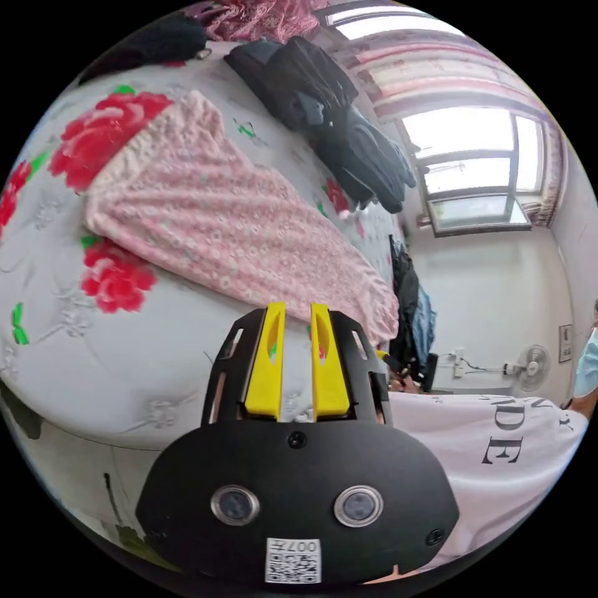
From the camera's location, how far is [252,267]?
0.226 metres

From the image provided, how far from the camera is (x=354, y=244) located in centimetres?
53.7

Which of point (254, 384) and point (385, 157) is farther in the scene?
point (385, 157)

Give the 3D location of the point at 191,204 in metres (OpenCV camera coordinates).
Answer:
(-0.131, -0.119, 0.165)

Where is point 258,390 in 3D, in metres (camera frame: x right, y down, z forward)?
(-0.018, 0.036, 0.067)

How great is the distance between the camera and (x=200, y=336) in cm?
17.5

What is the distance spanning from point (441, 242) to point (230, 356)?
2399 mm

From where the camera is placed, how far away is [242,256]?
0.215m

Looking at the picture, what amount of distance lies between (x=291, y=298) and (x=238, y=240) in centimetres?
11.7

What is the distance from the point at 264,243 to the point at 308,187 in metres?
0.230

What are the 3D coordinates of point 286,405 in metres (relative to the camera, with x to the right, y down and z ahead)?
(-0.026, 0.169, 0.266)

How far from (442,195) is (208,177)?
7.844 ft

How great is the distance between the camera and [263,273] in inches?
9.38

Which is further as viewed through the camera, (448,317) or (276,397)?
(448,317)

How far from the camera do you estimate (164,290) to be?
5.79 inches

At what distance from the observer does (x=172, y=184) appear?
145 millimetres

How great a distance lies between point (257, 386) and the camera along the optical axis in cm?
6.8

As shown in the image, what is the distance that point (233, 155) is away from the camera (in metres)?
0.191

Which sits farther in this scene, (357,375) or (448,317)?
(448,317)

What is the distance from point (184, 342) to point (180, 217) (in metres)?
0.139

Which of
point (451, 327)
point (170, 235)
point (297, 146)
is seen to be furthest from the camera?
point (451, 327)

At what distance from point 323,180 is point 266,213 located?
0.292 m

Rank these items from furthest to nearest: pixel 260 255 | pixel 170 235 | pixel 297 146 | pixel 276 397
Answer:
pixel 297 146 > pixel 260 255 > pixel 170 235 > pixel 276 397
